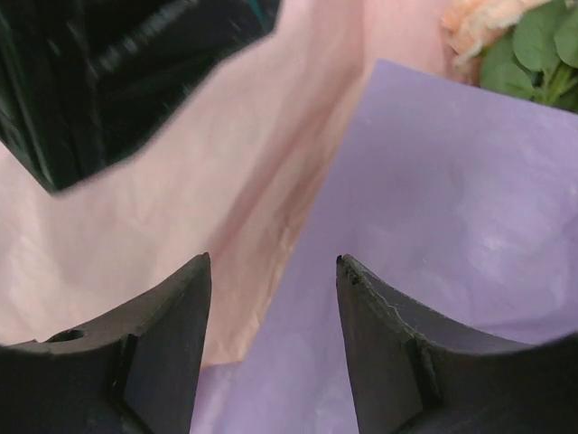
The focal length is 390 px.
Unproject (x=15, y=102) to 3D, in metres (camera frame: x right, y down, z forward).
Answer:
(-0.043, -0.018, 0.060)

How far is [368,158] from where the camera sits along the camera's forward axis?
0.839 feet

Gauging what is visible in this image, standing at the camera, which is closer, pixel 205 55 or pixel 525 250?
pixel 205 55

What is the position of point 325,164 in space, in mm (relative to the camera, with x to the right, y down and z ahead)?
(29, -42, 312)

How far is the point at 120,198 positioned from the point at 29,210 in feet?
0.264

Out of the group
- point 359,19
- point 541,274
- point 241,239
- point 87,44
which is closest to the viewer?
point 87,44

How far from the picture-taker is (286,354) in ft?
0.796

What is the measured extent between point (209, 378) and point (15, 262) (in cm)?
18.3

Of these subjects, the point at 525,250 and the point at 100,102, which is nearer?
the point at 100,102

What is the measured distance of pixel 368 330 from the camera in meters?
0.097

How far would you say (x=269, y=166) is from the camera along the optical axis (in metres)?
0.312

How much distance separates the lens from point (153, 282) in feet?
0.969

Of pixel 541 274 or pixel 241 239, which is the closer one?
pixel 541 274

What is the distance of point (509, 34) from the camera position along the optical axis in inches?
10.51

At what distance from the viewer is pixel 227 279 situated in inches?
11.61

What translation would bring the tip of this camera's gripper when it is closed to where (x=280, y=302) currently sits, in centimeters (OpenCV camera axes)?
(0.1, 3.6, 9.3)

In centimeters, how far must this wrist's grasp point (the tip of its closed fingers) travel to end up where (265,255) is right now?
15.0

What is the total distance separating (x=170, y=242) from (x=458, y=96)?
0.228m

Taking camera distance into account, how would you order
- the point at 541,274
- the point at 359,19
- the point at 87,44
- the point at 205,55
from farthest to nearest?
1. the point at 359,19
2. the point at 541,274
3. the point at 205,55
4. the point at 87,44

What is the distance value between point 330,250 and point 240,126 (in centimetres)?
13.2

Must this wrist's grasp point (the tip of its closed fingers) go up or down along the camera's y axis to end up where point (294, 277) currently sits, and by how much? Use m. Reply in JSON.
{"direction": "down", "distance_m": 0.020}

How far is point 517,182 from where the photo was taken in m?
0.237

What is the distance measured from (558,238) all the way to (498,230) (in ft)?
0.103

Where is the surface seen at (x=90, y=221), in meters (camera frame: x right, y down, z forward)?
(-0.160, 0.003, 0.308)

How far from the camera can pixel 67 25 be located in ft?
0.173

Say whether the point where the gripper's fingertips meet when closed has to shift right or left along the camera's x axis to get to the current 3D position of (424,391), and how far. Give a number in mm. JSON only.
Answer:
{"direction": "right", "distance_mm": 28}

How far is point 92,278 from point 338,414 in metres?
0.206
